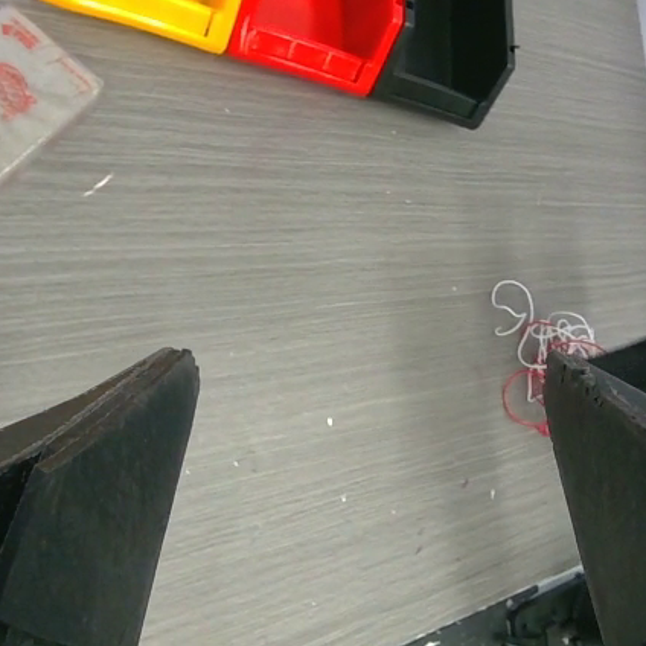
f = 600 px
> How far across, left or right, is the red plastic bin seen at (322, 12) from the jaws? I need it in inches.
Left by 2 inches
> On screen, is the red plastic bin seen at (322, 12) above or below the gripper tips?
Above
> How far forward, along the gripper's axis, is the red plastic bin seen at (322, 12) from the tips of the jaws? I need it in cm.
43 centimetres
